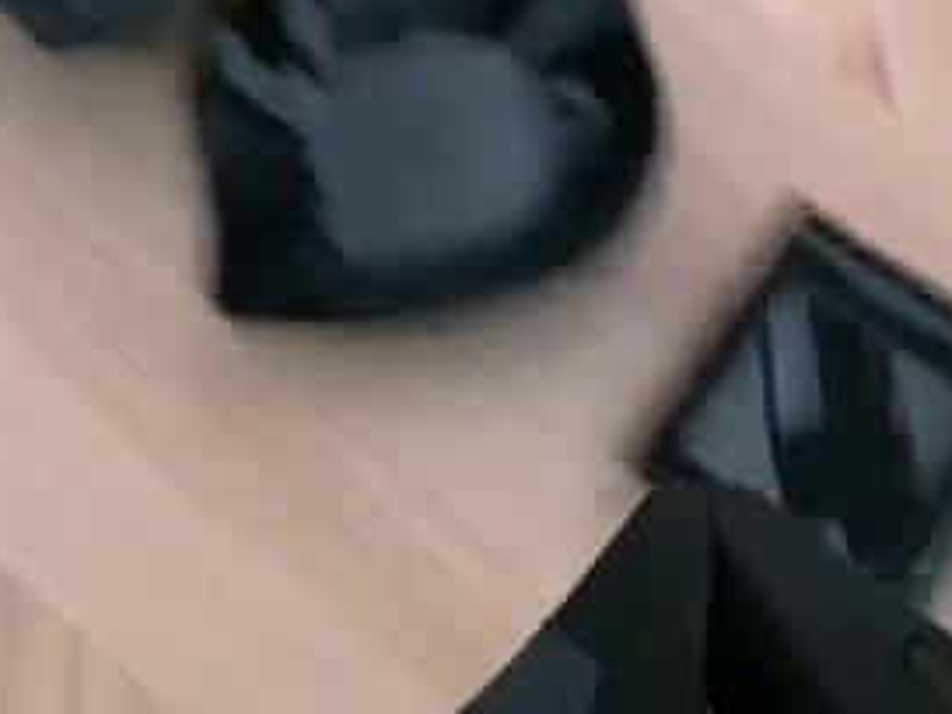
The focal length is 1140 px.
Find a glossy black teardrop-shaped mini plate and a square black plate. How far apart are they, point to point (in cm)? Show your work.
Glossy black teardrop-shaped mini plate: pixel (421, 57), depth ~ 22.1 cm
Square black plate: pixel (855, 411), depth ~ 22.1 cm
Difference in the image plane ~ 10.9 cm
Depth difference = 22.1 - 22.1 = 0.0 cm
Straight-line distance = sqrt(difference in the image plane**2 + depth difference**2) = sqrt(10.9**2 + 0.0**2) = 10.9 cm
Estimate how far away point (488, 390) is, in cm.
23.0
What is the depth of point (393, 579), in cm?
21.5
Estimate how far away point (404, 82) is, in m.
0.219
